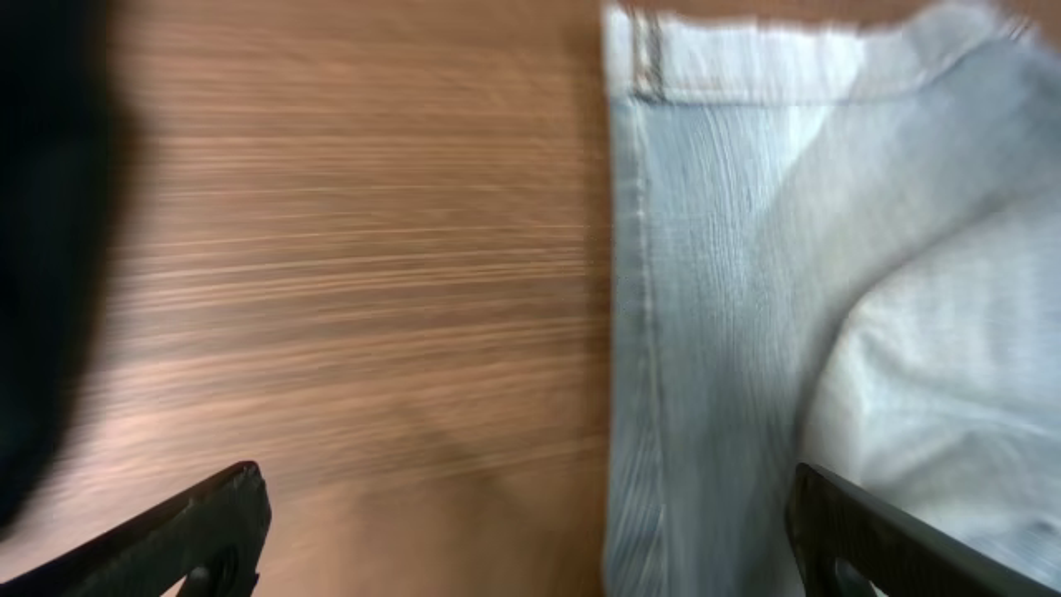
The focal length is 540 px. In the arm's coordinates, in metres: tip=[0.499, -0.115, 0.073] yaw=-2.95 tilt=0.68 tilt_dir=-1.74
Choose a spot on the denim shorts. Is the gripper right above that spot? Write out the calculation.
Denim shorts: at (838, 151)
Spot straight below the gripper: (457, 445)
Error right in the picture: about 0.165 m
Error up in the picture: about 0.123 m
Picture right, in the arm's axes = (cos(yaw), sin(yaw)) = (cos(-2.95), sin(-2.95)) = (-0.982, -0.190)
Picture up, in the arm's axes = (-sin(yaw), cos(yaw)) = (0.190, -0.982)
Move = error right * picture right + error up * picture up = 0.165 * (-0.982, -0.190) + 0.123 * (0.190, -0.982) = (-0.139, -0.152) m
Target = tip + move = (0.499, -0.115) + (-0.139, -0.152) = (0.360, -0.267) m
Length of the move = sqrt((-0.139)^2 + (-0.152)^2) = 0.206 m
Lined up (within 0.02 m)? 0.206 >= 0.02, so no
